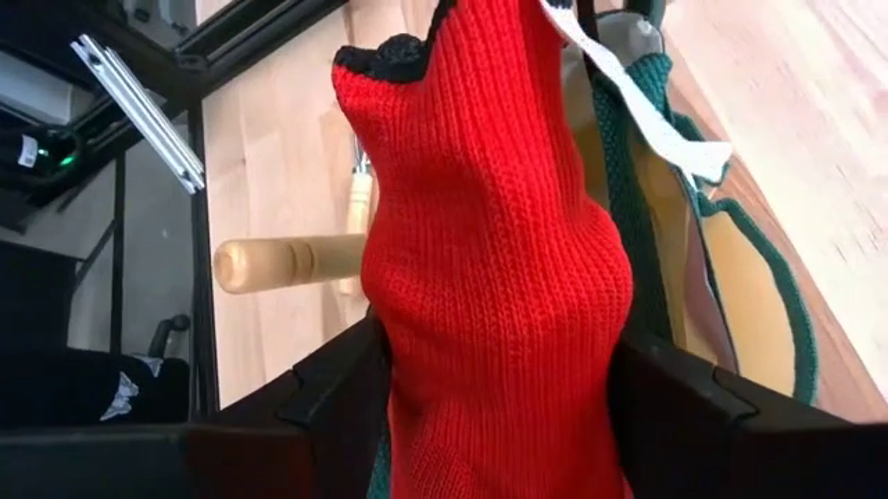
**Question:** What's the camera depth reading for the wooden handle at (257, 264)? Use mm. Number only.
**Answer:** 138

**Question:** Could you estimate how far the red glove at (497, 276) is from the fingertips of the gripper? Use mm. Number only.
**Answer:** 36

**Question:** Is the gripper's aim off the wooden handle at (257, 264) by no more than 50 mm? Return a boolean.
**Answer:** false

